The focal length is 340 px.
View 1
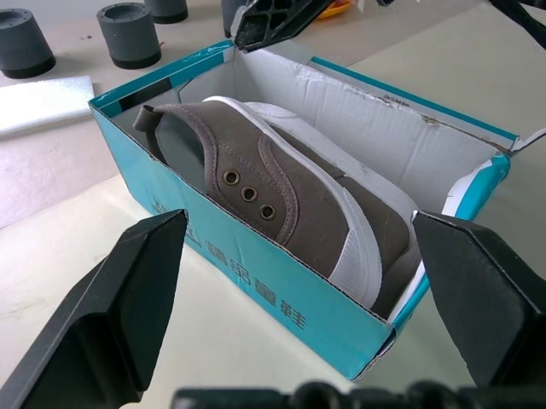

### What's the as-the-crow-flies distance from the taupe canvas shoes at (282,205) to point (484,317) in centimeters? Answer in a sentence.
Going straight from the taupe canvas shoes at (282,205) to point (484,317) covers 9.1 centimeters.

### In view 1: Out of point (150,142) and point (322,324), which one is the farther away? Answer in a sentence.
Comparing how far point (150,142) and point (322,324) are from the camera, the farther is point (150,142).

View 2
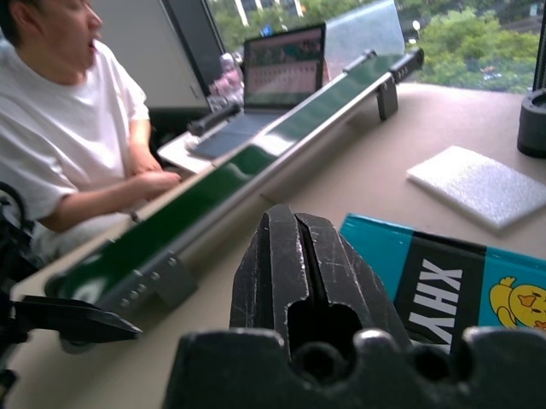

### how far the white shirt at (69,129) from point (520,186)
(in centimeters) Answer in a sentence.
The segment joining the white shirt at (69,129) and point (520,186) has a length of 91.4 centimeters.

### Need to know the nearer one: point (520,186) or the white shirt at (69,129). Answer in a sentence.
Comparing point (520,186) and the white shirt at (69,129), the smaller distance from the camera belongs to point (520,186).

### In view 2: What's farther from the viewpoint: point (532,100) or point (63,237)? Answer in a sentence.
Of point (532,100) and point (63,237), the camera is farther from point (63,237).

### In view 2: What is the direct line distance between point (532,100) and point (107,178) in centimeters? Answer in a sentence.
The distance from point (532,100) to point (107,178) is 88.8 centimeters.

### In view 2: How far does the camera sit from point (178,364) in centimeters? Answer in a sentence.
Looking through the camera, point (178,364) is about 5.4 centimeters away.

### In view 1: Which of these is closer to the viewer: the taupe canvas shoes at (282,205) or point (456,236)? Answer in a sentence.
In the depth comparison of the taupe canvas shoes at (282,205) and point (456,236), the closer one is point (456,236).

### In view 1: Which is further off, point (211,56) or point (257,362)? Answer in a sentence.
Of point (211,56) and point (257,362), the one with the larger depth is point (211,56).

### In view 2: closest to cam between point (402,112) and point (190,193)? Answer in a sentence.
Of point (402,112) and point (190,193), the one in front from the camera's view is point (190,193).

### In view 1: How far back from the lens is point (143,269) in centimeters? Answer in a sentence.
From where the picture was taken, point (143,269) is about 6.9 centimeters away.

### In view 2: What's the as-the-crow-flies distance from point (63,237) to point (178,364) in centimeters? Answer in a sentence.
The 3D distance between point (63,237) and point (178,364) comes to 90.8 centimeters.

